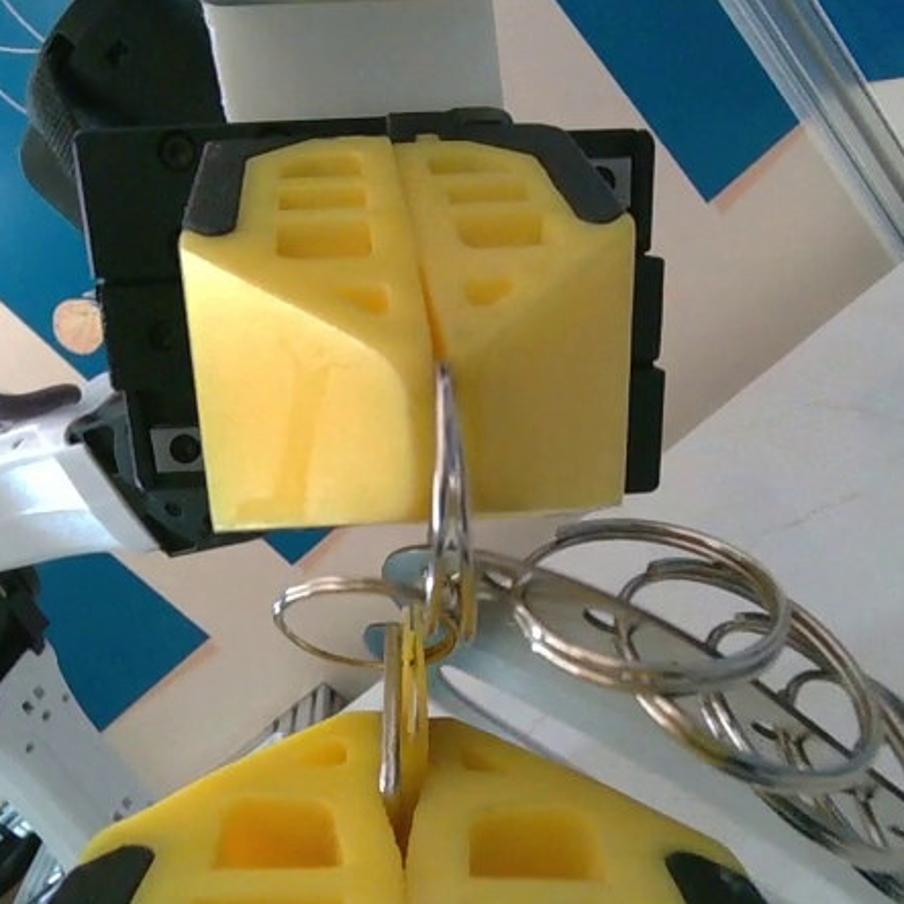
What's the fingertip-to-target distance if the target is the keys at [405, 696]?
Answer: 22 millimetres
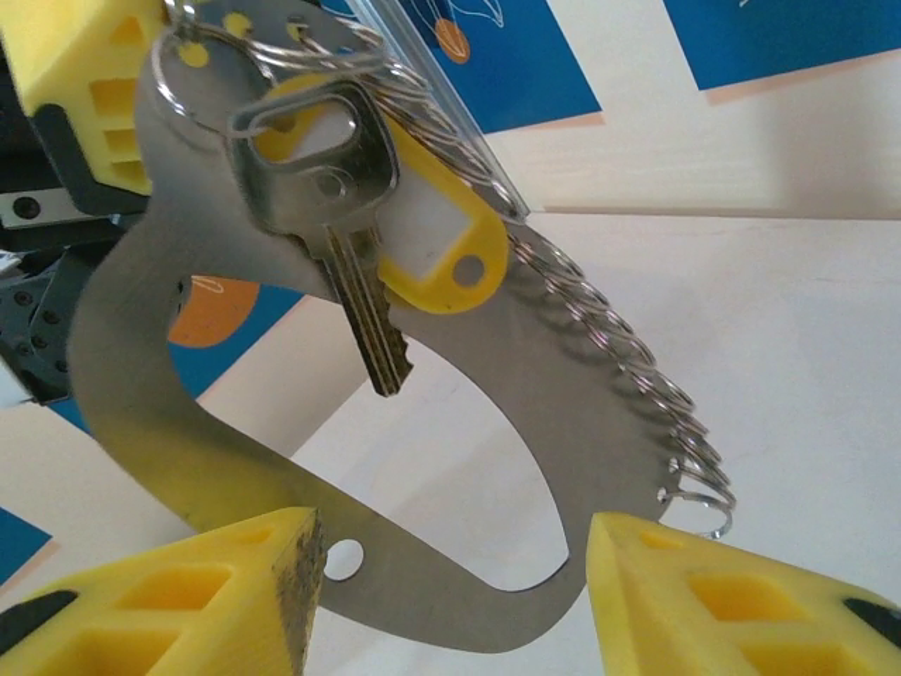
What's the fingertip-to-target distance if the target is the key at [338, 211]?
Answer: 57 millimetres
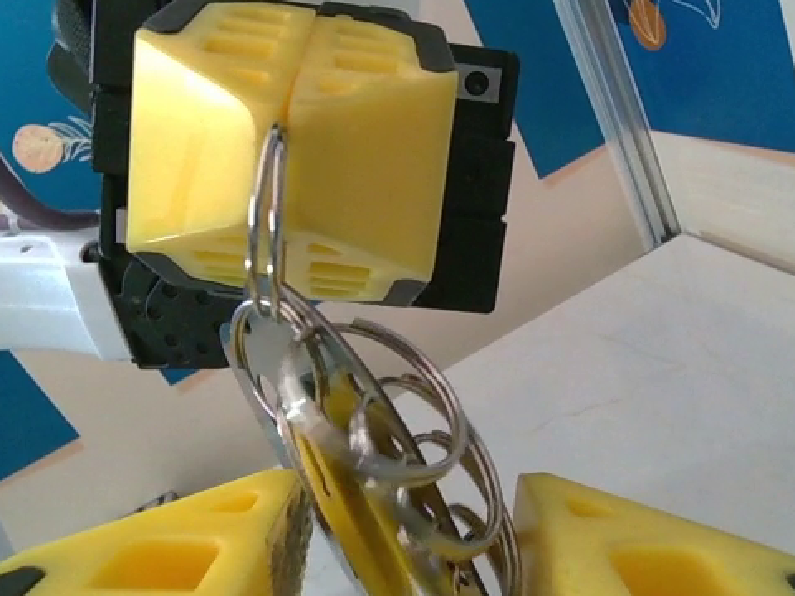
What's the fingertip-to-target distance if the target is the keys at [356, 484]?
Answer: 20 millimetres
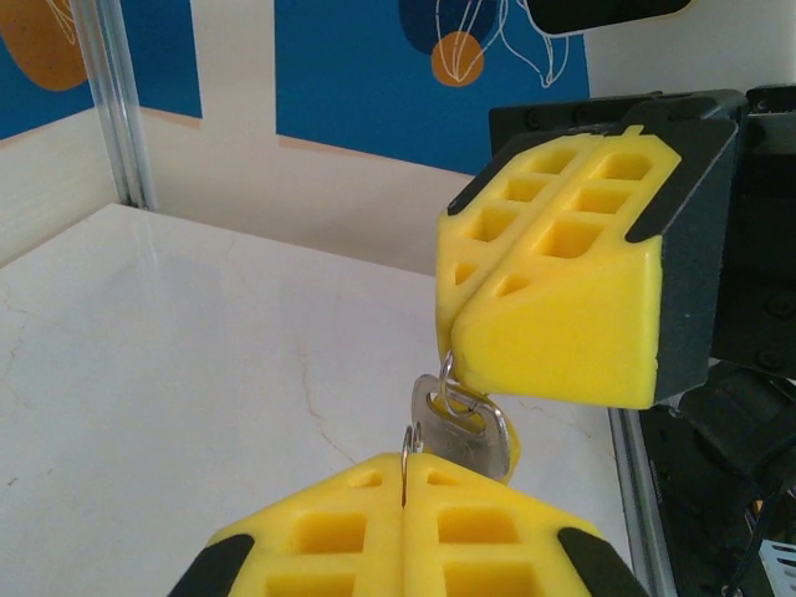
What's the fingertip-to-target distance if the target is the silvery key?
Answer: 17 millimetres
